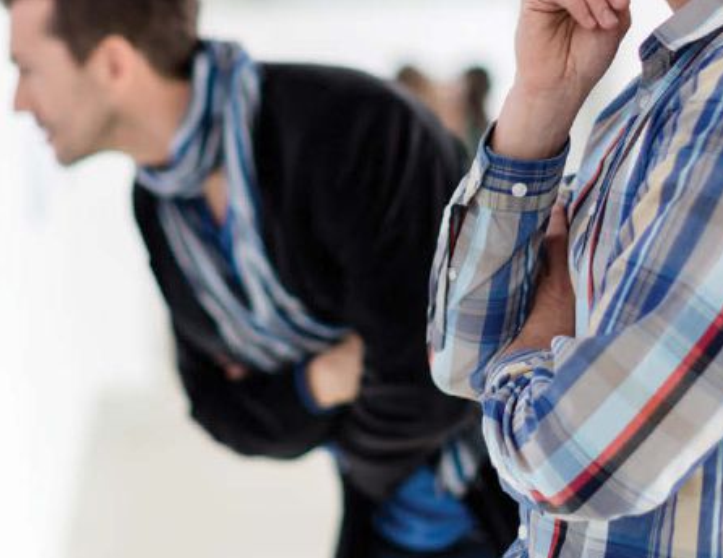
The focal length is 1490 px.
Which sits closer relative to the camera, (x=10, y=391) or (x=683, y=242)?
(x=683, y=242)

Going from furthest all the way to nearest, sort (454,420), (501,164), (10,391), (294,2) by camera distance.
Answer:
(294,2)
(10,391)
(454,420)
(501,164)

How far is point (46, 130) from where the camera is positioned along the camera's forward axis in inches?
85.9

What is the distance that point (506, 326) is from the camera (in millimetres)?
1312

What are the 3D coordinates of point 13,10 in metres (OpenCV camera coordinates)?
(-0.52, -0.40, 2.16)

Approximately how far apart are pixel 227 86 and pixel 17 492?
2.16 m

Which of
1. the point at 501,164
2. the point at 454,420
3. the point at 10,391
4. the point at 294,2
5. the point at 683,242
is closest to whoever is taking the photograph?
the point at 683,242

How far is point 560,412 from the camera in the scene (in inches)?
43.6

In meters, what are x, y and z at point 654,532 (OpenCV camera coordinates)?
(0.22, 0.19, 1.15)

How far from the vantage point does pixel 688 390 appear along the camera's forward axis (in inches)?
42.3

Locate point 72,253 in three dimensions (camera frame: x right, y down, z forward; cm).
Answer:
(-143, -12, 726)

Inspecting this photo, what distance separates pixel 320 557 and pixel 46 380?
118cm

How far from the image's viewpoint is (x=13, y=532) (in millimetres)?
3770

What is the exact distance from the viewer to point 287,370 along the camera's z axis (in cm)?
214

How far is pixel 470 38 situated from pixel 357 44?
2.98ft

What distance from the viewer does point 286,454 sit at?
2.14 metres

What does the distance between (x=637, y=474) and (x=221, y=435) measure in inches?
45.1

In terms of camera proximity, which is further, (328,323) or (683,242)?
(328,323)

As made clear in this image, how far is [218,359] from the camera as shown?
216 centimetres

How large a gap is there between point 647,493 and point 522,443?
0.10 metres

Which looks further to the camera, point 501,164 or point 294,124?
point 294,124

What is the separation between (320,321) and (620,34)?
2.82ft

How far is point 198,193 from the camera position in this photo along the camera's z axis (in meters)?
2.08
